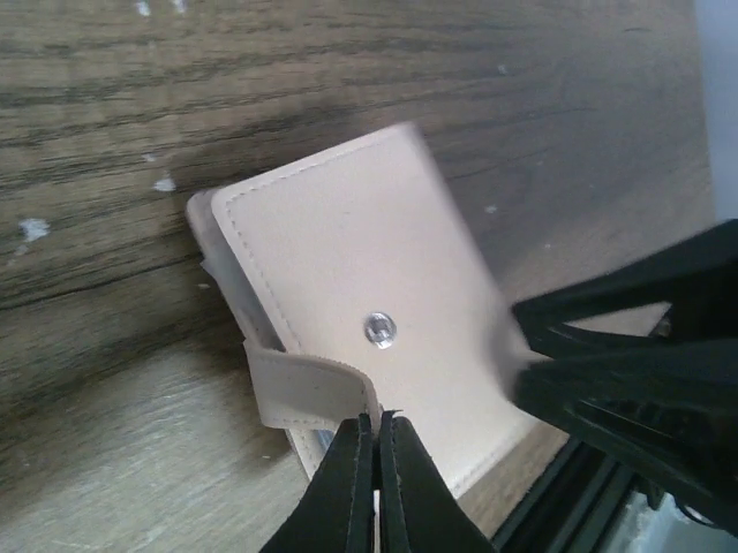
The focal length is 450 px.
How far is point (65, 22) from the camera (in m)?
0.111
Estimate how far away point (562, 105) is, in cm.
28.7
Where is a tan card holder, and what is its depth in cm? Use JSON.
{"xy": [344, 262], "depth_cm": 12.5}
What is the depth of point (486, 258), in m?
0.228
